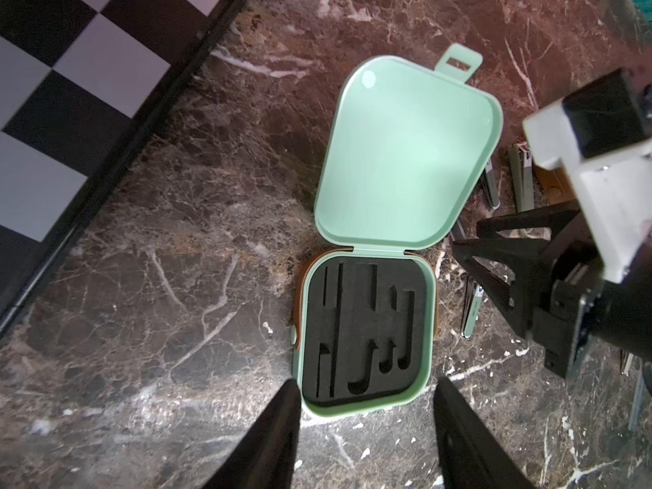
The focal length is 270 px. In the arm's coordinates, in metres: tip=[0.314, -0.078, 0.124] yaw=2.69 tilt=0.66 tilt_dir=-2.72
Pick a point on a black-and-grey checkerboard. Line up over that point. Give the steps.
Black-and-grey checkerboard: at (45, 106)
Going straight down, the gripper lands at: (303, 324)
Error right in the picture: about -0.115 m
Error up in the picture: about 0.104 m
Picture right, in the arm's axes = (cos(yaw), sin(yaw)) = (cos(2.69), sin(2.69)) = (-0.900, 0.436)
Picture up, in the arm's axes = (-sin(yaw), cos(yaw)) = (-0.436, -0.900)
Move = error right * picture right + error up * picture up = -0.115 * (-0.900, 0.436) + 0.104 * (-0.436, -0.900) = (0.058, -0.144) m
New position = tip + move = (0.314, -0.078) + (0.058, -0.144) = (0.372, -0.222) m
Length of the move = sqrt(0.058^2 + (-0.144)^2) = 0.155 m
Lined up before the move (within 0.02 m)? 0.155 >= 0.02, so no
